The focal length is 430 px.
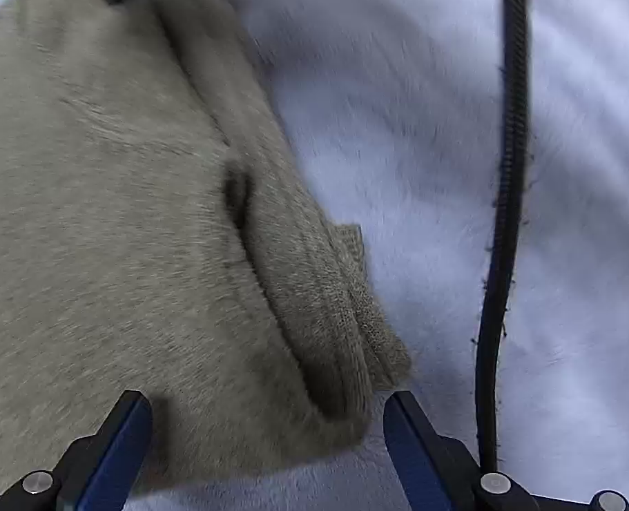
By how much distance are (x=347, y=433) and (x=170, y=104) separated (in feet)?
0.43

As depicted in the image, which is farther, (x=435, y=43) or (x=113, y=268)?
(x=435, y=43)

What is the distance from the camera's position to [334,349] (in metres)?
0.13

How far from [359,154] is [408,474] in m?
0.11

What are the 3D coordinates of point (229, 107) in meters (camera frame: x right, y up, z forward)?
(-0.031, 0.056, 0.150)

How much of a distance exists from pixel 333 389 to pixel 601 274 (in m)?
0.11

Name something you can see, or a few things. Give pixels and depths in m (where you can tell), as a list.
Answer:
- olive sweater [83, 245]: 0.136 m
- black cable [508, 175]

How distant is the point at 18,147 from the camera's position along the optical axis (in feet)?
0.49

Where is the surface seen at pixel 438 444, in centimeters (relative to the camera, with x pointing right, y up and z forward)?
(2.9, -4.1, 8.6)

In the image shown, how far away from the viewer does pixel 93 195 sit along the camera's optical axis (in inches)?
5.54

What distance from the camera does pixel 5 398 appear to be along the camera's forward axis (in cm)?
12.0

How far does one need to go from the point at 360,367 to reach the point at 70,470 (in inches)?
3.53

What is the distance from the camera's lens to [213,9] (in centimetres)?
15.9

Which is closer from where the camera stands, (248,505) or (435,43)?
(248,505)

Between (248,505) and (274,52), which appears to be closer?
(248,505)

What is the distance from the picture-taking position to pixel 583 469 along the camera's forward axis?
12.6 cm

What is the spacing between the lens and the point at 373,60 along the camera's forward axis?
0.16m

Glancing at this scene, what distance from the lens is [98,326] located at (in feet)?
0.42
